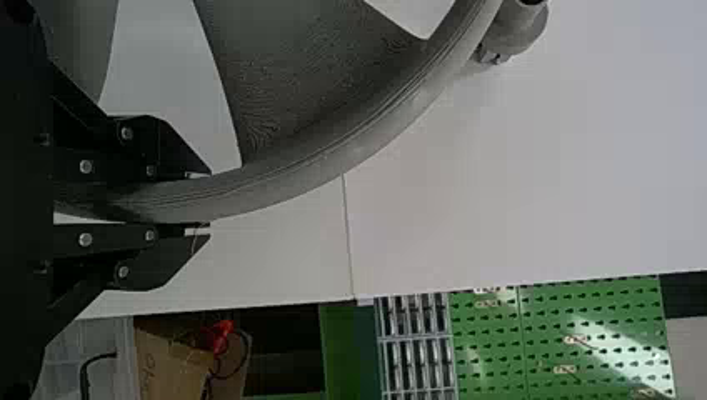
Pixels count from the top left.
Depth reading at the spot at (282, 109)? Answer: 134 mm
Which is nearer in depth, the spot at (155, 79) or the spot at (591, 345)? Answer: the spot at (155, 79)
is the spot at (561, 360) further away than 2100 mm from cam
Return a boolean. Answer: false
